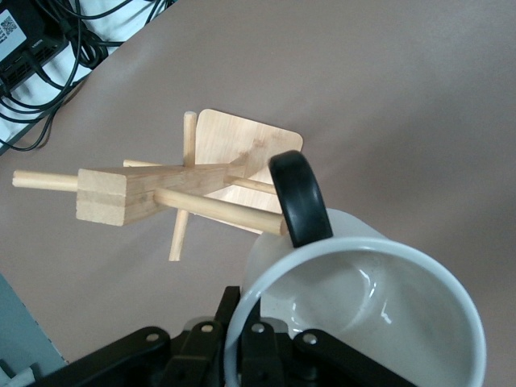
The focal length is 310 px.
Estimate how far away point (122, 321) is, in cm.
53.8
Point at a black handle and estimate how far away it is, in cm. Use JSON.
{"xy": [298, 191], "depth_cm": 11.9}
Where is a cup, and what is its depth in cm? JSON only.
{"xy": [334, 277], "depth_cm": 18.8}
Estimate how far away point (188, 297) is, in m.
0.518
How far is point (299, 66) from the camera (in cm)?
45.4
